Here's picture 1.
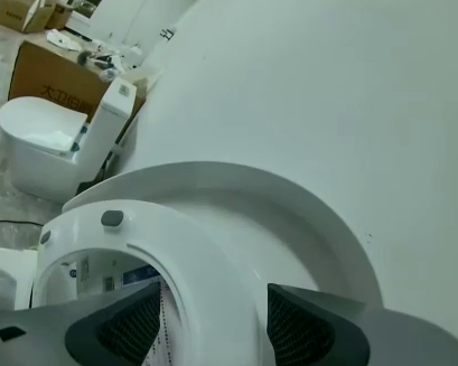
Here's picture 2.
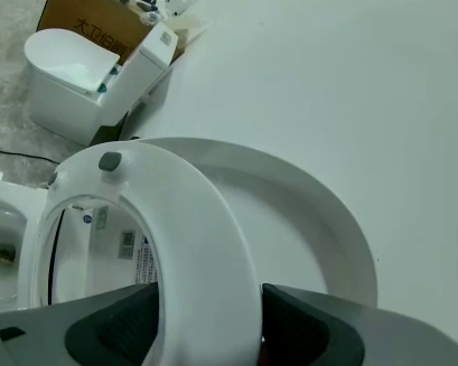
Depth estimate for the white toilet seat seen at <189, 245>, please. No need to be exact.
7 centimeters
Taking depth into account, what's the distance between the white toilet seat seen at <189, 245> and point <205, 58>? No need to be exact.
75 centimeters
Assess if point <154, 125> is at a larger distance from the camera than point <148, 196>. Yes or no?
Yes
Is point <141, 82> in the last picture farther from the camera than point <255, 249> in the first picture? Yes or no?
Yes
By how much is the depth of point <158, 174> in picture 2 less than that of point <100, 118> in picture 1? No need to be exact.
42 centimeters
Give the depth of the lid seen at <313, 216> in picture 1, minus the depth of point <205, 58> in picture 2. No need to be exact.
-49 centimeters
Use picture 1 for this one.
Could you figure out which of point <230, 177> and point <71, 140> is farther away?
Point <71, 140>
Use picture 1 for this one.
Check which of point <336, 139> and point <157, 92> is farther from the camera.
Point <157, 92>
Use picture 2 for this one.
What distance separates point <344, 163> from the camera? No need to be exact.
20 centimeters
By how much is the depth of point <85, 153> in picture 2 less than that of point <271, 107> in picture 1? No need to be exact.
15 centimeters
